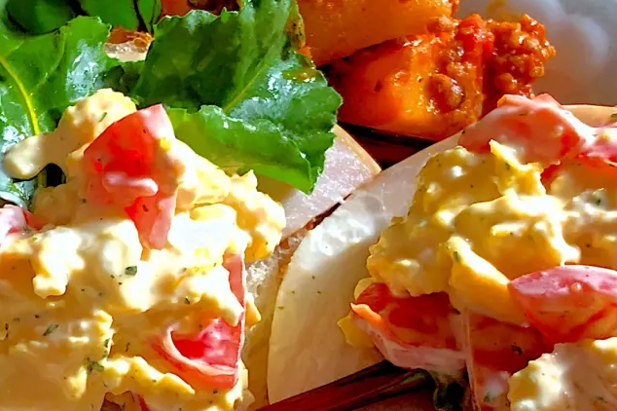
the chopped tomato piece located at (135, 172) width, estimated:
12 mm
